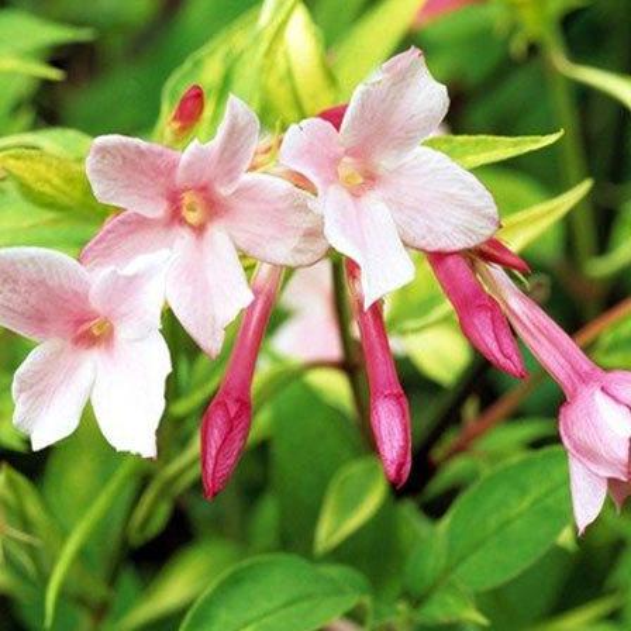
The real-world width of the pink jasmine flower located at <200, 219> is close to 2.2 cm.
The real-world width of the green leaf located at <507, 520> is close to 1.0 cm.
The distance from the pink jasmine flower located at <200, 219> to the pink flower tube located at <235, 389> is 1.8 cm.
